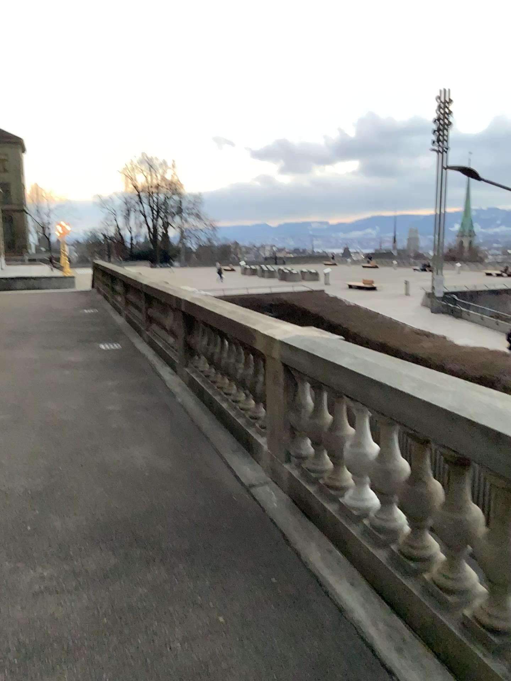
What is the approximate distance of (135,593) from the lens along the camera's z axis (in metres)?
2.77

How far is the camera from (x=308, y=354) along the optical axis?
3352mm

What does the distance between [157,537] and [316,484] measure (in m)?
1.01

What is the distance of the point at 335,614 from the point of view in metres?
2.63

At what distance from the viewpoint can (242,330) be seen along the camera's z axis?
4.51m

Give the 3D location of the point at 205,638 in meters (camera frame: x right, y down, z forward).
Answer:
(-0.21, 1.32, 2.45)

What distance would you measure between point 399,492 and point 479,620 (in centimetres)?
67

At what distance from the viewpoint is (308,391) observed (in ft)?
12.1

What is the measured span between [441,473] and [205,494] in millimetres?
1901

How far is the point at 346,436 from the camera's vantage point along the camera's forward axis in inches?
126

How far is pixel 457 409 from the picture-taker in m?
2.15

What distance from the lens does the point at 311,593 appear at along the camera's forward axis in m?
2.79

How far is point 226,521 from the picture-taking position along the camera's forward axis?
3.51 metres

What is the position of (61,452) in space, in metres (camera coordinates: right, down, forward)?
(-1.59, 0.98, 4.66)

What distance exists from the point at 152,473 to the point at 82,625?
1722 millimetres

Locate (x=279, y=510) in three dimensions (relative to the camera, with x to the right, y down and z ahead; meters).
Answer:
(0.16, 1.14, 3.63)

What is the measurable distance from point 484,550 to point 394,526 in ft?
2.09

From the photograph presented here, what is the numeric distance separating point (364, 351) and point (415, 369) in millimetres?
463
